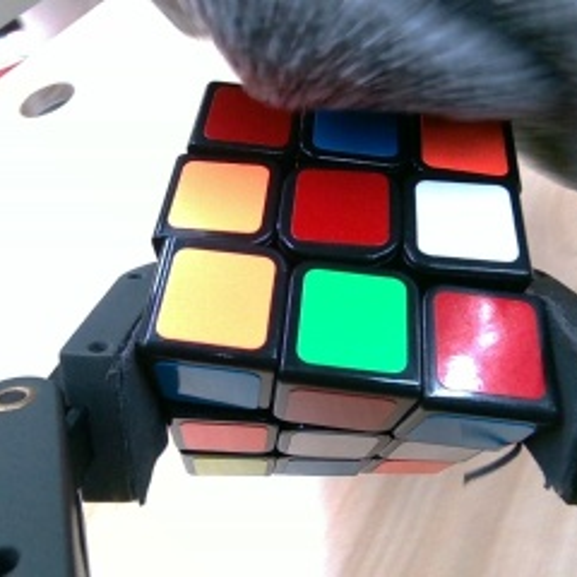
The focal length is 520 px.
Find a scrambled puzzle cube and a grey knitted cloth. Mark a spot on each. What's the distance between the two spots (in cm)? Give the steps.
Scrambled puzzle cube: pixel (344, 299), depth ≈ 7.9 cm
Grey knitted cloth: pixel (534, 73), depth ≈ 9.8 cm
Gap in the image plane ≈ 5.7 cm
Depth gap = 9.8 - 7.9 = 1.9 cm
Distance = sqrt(gap in the image plane^2 + depth gap^2) = sqrt(5.7^2 + 1.9^2) = 6.0 cm
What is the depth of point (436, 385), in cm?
7.4
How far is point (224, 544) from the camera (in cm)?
17.6
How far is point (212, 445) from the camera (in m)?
0.10
